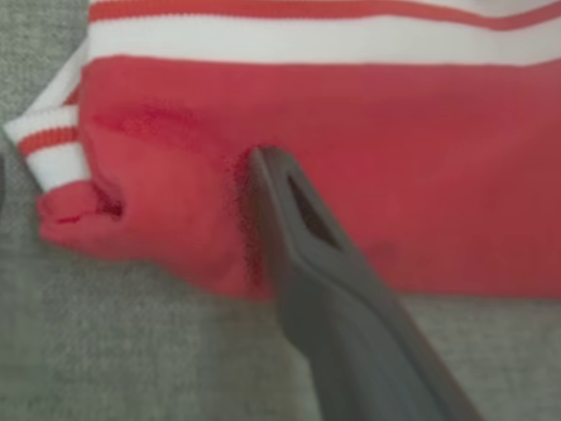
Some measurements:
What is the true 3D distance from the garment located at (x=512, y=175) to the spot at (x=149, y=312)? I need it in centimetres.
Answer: around 7.1 centimetres
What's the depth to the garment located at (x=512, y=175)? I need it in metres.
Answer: around 0.126 metres
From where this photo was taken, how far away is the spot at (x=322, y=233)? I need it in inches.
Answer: around 3.6 inches
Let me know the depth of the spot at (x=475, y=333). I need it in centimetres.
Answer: around 12.4 centimetres
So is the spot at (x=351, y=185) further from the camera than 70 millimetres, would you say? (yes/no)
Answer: yes
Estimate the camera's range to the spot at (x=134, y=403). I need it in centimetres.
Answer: around 9.5 centimetres
